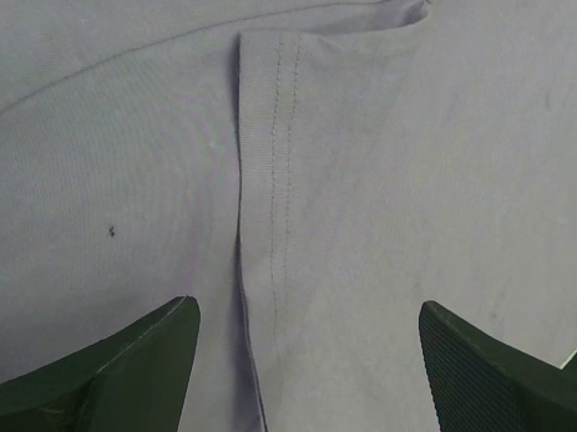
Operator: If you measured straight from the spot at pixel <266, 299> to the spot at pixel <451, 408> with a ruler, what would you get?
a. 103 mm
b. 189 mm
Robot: a
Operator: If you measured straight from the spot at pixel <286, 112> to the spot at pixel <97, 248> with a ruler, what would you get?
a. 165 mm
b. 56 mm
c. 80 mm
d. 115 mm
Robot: c
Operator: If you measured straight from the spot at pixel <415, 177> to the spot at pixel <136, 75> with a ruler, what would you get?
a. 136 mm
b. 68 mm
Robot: a
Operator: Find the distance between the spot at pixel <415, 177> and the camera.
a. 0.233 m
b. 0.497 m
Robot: a
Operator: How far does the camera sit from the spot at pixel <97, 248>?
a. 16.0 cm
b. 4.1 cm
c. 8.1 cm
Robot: a
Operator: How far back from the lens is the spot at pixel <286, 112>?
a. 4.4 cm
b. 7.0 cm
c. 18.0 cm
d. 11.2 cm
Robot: c
